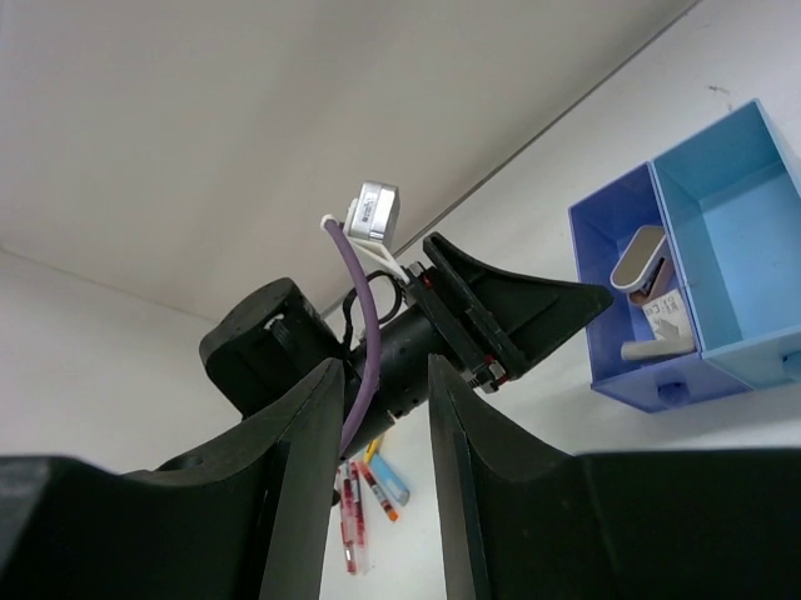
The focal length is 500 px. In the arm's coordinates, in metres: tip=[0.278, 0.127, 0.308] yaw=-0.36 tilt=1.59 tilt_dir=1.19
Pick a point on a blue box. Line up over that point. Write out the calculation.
Blue box: at (727, 181)
Spot straight below the gripper: (795, 534)
Error right in the picture ≈ 0.077 m (measured in the arm's xy plane; from this camera angle, the point appears left of the landing spot)
Error up in the picture ≈ 0.235 m
Picture right, in the arm's axes = (cos(yaw), sin(yaw)) = (cos(-0.36), sin(-0.36)) = (0.936, -0.352)
Picture up, in the arm's axes = (-sin(yaw), cos(yaw)) = (0.352, 0.936)
Move = error right · picture right + error up · picture up = 0.077 · (0.936, -0.352) + 0.235 · (0.352, 0.936) = (0.155, 0.193) m
Target = tip + move = (0.278, 0.127) + (0.155, 0.193) = (0.433, 0.320) m
Distance to move = √(0.155² + 0.193²) = 0.248 m
Lined up to begin with (within 0.02 m)? 0.248 ≥ 0.02, so no
